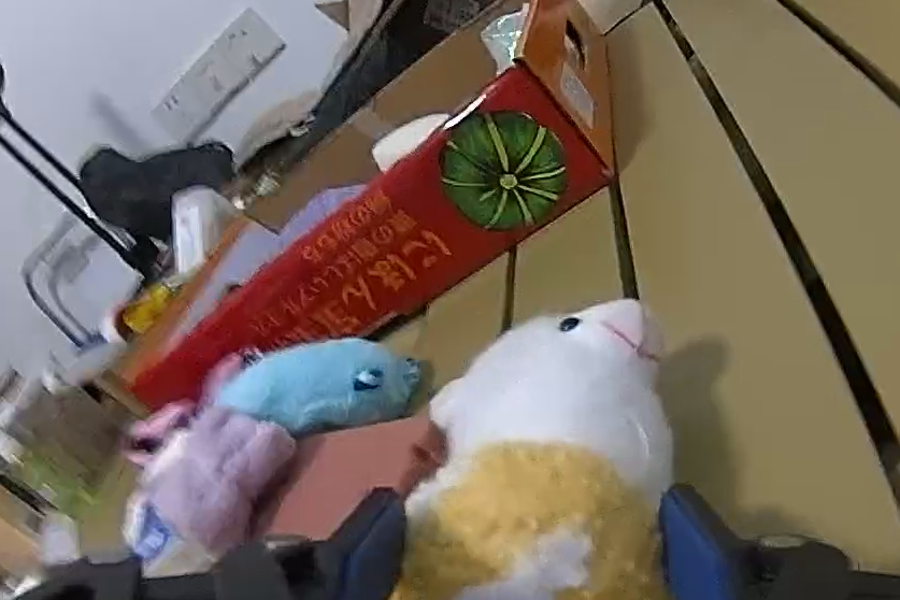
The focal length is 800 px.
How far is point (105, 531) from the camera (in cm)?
55.4
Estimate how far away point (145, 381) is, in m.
0.44
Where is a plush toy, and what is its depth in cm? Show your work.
Pixel: (325, 385)
Endpoints: (219, 405), (421, 368)
Size in the image = √((421 - 219)² + (405 - 368)²) = 205 px
Actual size ≈ 8.6 cm
Distance = focal length × actual size / size in the image = 800 × 8.6 / 205 = 33.6 cm
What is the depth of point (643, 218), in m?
0.31
